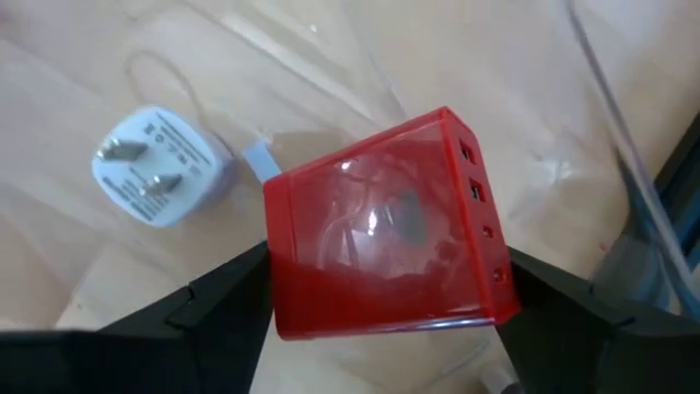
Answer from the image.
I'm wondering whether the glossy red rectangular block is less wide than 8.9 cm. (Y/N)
Y

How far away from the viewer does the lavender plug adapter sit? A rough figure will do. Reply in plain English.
Close to 10 cm.

